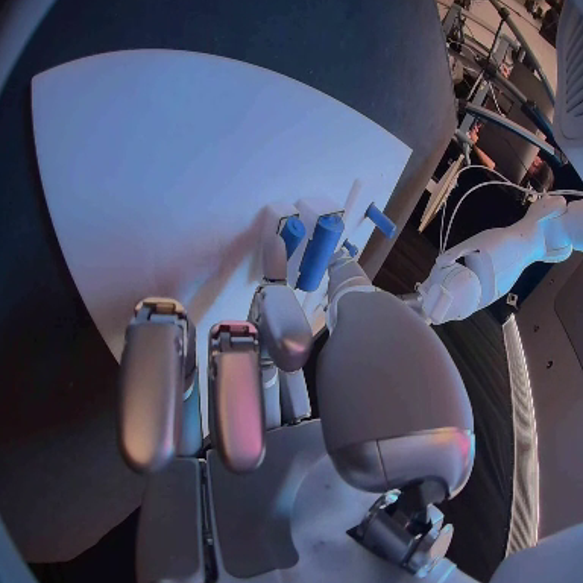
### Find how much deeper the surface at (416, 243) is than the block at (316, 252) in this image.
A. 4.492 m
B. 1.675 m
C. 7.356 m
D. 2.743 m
B

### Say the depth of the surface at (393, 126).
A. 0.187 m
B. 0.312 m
A

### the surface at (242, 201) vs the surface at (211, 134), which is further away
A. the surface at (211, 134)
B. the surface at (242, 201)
B

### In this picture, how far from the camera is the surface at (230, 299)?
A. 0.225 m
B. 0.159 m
B

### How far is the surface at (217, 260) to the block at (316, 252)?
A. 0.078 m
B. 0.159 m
A

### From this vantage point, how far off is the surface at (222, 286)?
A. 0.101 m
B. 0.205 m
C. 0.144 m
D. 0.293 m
C

